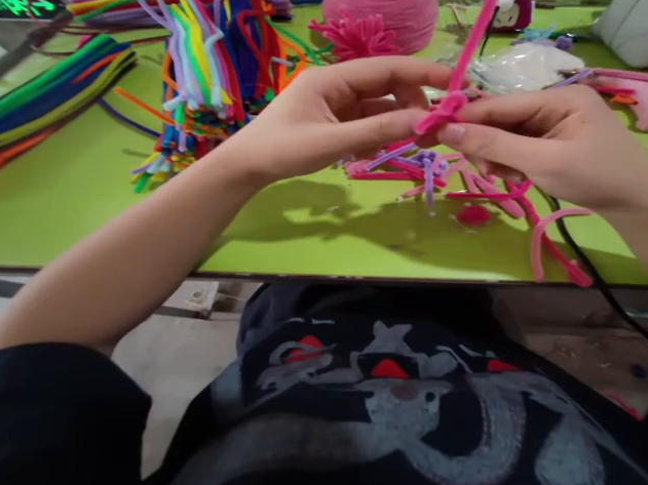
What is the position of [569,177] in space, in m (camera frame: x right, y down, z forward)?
(0.119, -0.041, 0.137)

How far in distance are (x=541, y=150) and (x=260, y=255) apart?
0.724 feet

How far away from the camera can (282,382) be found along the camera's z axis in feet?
0.781

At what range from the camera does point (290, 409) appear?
0.203 meters

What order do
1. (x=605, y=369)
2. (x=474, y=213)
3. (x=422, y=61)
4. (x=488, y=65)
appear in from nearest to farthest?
(x=422, y=61) → (x=474, y=213) → (x=488, y=65) → (x=605, y=369)

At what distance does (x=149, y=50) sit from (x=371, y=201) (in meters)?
0.460

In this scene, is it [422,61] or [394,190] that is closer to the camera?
[422,61]

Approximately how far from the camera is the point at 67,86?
14.97 inches

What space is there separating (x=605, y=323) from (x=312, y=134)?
1.291 meters

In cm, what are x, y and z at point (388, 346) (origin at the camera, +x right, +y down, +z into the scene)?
(6.0, 12.2, 29.9)

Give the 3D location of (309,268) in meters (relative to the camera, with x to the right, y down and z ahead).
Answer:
(-0.010, 0.026, 0.263)

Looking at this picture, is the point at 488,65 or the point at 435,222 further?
the point at 488,65

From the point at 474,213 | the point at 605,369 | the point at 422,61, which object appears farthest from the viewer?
the point at 605,369

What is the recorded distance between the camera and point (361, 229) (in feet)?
0.890

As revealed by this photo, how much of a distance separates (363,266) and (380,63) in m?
0.182

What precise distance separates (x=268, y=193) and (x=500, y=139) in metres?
0.216

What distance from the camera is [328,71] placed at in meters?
0.158

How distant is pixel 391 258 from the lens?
0.256 m

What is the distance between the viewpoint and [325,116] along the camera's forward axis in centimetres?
16.9

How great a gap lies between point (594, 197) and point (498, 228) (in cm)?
11.6

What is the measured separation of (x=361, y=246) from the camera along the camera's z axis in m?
0.264

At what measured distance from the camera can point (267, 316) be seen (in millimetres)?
437

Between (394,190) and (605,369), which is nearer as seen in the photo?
(394,190)
